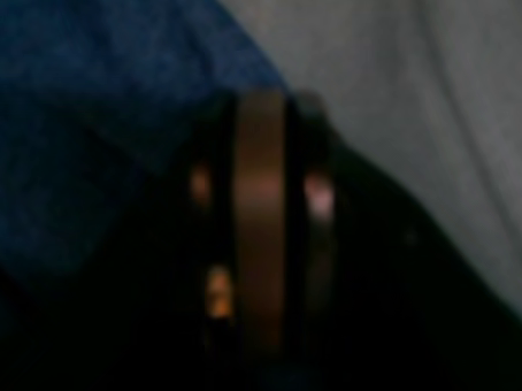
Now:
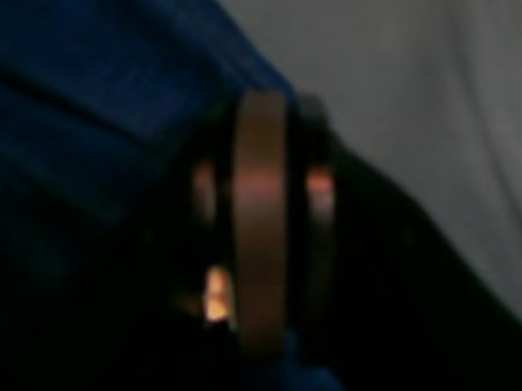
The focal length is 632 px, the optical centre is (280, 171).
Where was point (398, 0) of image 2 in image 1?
out of view
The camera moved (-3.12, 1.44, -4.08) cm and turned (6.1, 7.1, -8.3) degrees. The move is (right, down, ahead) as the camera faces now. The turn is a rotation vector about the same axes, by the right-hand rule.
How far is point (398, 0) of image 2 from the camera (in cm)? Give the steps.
Match in image 1: out of view, so can't triangulate
Estimated depth ~ 14.6 cm
